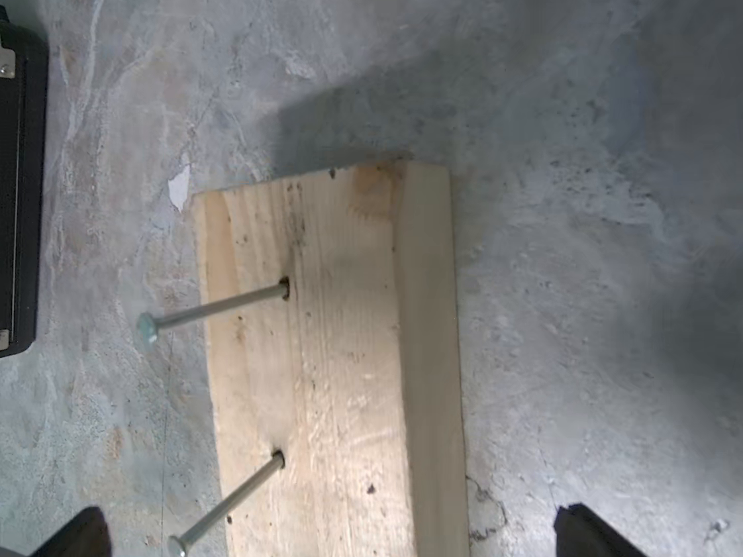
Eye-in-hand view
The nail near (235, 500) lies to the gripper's left.
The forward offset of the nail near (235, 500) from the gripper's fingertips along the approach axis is 4 centimeters.
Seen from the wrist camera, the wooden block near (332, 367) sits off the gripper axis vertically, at 1 centimeter up.
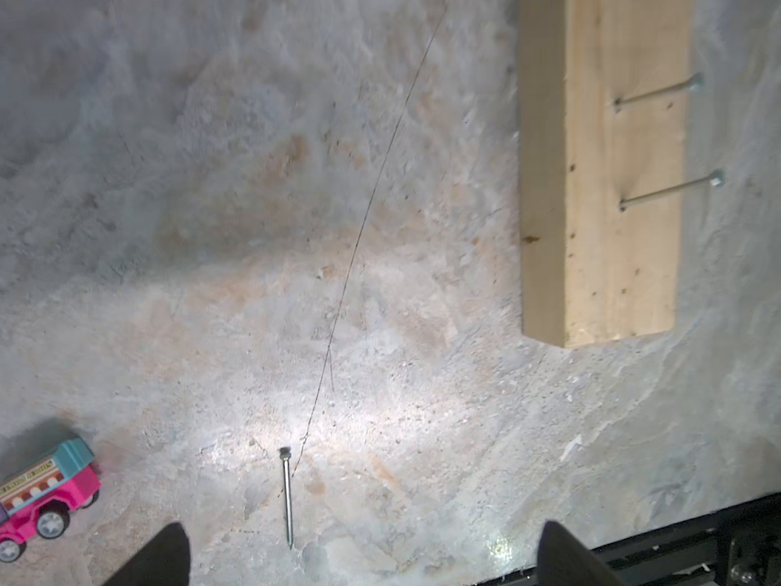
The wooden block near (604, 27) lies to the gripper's right.
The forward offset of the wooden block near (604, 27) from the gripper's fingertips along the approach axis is 17 centimeters.
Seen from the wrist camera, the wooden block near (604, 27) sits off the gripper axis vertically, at 12 centimeters up.
